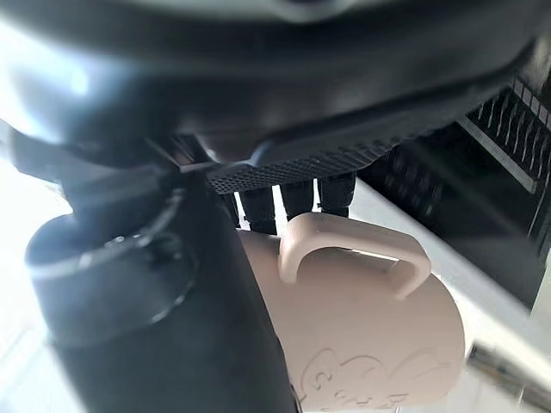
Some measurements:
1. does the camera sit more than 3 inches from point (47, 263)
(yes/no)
no
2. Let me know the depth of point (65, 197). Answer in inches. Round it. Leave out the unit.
2
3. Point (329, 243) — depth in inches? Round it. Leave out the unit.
4
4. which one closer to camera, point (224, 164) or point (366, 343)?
point (224, 164)
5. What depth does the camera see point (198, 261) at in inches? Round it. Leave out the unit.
2
